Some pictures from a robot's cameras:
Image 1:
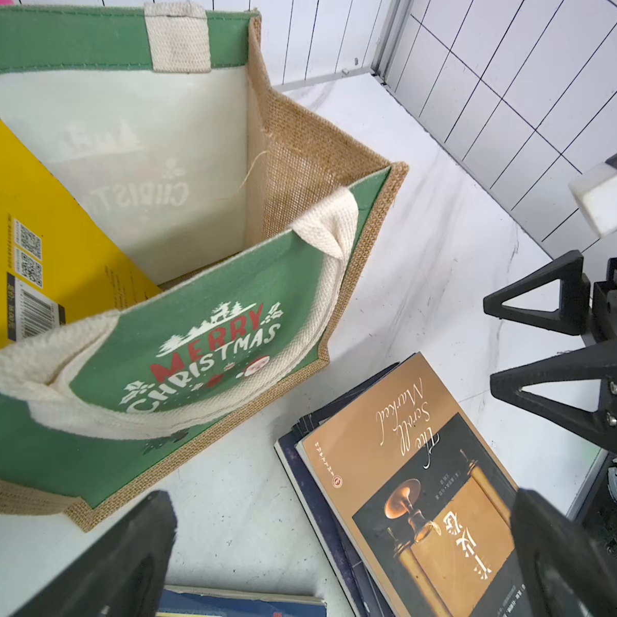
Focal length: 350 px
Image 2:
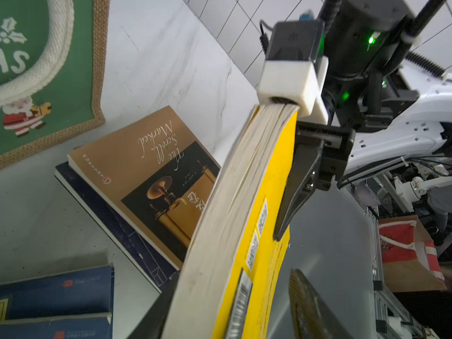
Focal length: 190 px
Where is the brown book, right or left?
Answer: left
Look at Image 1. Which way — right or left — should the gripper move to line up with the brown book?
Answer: right
